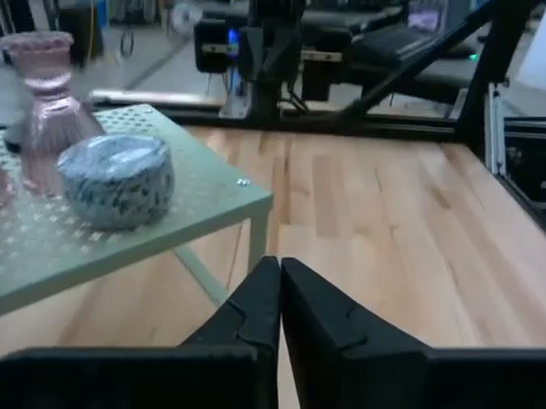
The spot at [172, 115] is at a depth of 26.5 in.
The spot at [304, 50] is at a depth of 18.4 in.
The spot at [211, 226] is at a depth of 8.7 in.
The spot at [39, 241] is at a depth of 7.4 in.
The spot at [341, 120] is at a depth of 26.1 in.
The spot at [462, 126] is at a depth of 25.7 in.
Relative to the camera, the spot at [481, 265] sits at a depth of 15.9 in.
